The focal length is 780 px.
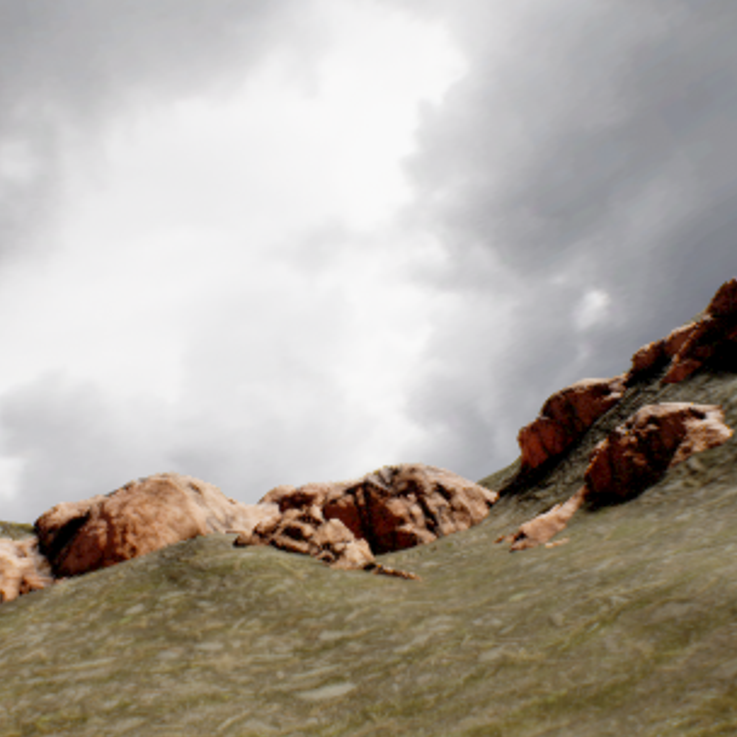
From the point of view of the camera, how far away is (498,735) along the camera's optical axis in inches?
551

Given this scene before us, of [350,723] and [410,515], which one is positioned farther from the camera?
[410,515]

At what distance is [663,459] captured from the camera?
106ft

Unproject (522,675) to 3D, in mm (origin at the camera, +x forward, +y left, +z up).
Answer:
(16663, -3135, -6385)

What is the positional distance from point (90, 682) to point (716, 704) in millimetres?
17525

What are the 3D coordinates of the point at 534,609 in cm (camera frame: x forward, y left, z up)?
(2113, -431, -638)

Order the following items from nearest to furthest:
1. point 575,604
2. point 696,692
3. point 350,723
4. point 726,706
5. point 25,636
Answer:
point 726,706 → point 696,692 → point 350,723 → point 575,604 → point 25,636

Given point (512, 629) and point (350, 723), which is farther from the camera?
point (512, 629)

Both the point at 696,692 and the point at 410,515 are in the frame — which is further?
the point at 410,515

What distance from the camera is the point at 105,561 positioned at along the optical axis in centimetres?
4375

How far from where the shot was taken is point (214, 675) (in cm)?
2201

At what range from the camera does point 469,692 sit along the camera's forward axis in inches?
656

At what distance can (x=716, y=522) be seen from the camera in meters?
23.5

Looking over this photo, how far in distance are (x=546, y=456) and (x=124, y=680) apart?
1224 inches

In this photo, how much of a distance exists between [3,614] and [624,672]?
31558mm

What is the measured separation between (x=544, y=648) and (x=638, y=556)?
628 cm

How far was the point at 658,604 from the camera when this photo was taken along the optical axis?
17384 millimetres

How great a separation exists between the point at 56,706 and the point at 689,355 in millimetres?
32156

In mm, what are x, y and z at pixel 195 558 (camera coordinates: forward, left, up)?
(36083, 8225, -8874)

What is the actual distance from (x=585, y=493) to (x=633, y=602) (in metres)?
17.1

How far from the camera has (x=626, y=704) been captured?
44.0 feet

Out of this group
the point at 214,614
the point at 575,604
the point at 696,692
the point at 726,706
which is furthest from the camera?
the point at 214,614

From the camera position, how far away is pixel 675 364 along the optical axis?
3979cm
